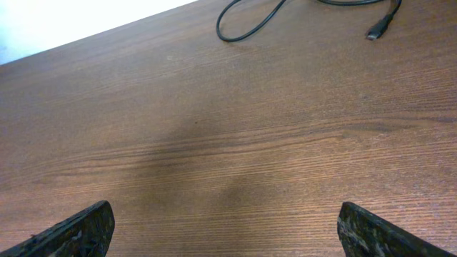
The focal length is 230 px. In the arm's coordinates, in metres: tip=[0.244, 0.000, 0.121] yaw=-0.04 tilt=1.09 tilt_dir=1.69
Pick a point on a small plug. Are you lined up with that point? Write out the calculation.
Small plug: at (378, 28)
Going straight down, the gripper lands: below the picture
Error right in the picture ≈ 0.173 m
Error up in the picture ≈ 0.263 m
Picture right, in the arm's axes = (cos(yaw), sin(yaw)) = (cos(-0.04), sin(-0.04)) = (0.999, -0.040)
Picture up, in the arm's axes = (-sin(yaw), cos(yaw)) = (0.040, 0.999)
Move = error right × picture right + error up × picture up = 0.173 × (0.999, -0.040) + 0.263 × (0.040, 0.999) = (0.183, 0.256) m
Goal = tip + move = (0.244, 0.000) + (0.183, 0.256) = (0.427, 0.256) m
Length of the move = √(0.183² + 0.256²) = 0.315 m
Lined up (within 0.02 m)? 0.315 ≥ 0.02, so no
